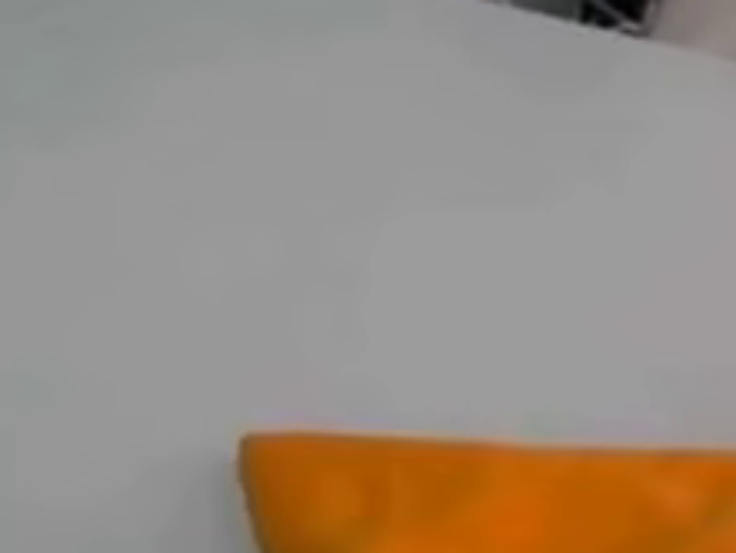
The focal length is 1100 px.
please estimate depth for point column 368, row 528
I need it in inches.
Approximately 10.1 in.
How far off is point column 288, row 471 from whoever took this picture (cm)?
Roughly 25.5 cm.
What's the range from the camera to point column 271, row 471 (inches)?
10.0 in, roughly.
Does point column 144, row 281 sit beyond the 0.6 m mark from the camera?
no
